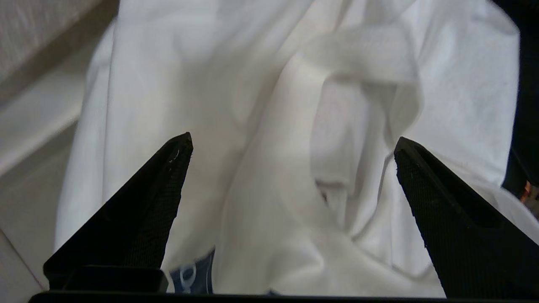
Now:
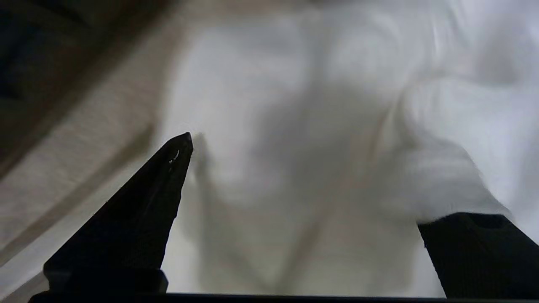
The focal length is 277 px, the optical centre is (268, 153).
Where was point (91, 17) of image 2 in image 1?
out of view
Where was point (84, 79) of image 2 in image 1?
out of view
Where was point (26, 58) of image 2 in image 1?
out of view
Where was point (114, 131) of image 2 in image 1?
[17, 34]
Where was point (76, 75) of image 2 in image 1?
out of view
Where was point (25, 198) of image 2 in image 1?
out of view
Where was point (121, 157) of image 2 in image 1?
[32, 68]
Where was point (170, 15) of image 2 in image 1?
out of view
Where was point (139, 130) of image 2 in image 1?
[53, 34]
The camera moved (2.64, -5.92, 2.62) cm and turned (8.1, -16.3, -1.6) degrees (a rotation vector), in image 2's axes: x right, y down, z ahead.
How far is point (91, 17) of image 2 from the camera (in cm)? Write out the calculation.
Match in image 1: out of view, so can't triangulate
Depth: about 28.7 cm
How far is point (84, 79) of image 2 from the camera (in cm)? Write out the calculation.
Match in image 1: out of view, so can't triangulate
Depth: about 33.6 cm
